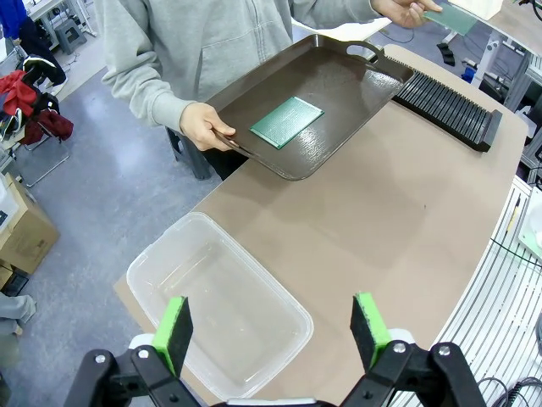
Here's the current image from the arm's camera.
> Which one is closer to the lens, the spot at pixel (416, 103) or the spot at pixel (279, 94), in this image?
spot at pixel (279, 94)
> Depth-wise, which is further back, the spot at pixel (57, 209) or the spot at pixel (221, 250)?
spot at pixel (57, 209)
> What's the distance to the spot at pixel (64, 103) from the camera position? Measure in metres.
2.387
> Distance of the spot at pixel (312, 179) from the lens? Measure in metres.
0.703
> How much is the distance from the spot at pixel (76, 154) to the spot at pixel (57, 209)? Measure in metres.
0.477
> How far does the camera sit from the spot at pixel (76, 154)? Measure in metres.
2.022
